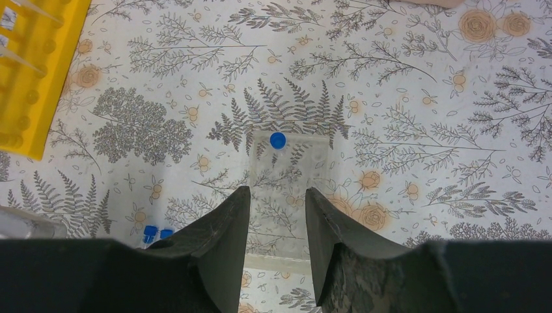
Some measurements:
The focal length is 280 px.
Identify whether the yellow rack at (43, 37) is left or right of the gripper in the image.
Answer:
left
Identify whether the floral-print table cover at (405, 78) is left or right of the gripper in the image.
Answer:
right
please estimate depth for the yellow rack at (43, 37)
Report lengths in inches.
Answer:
13.0 in
